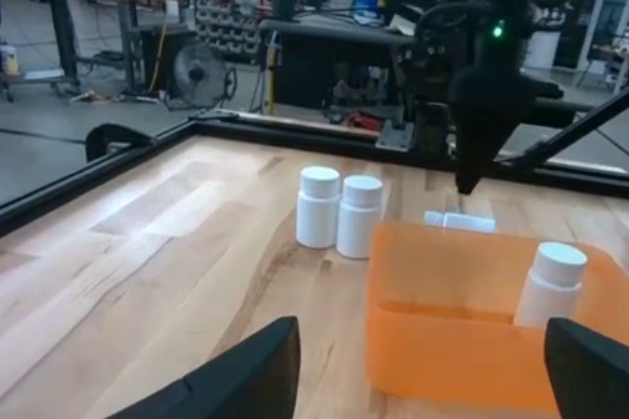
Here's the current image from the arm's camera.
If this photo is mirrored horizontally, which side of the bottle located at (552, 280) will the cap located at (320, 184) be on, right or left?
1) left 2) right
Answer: 2)
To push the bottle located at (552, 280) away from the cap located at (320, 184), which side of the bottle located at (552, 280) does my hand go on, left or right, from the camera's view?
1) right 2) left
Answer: 2)
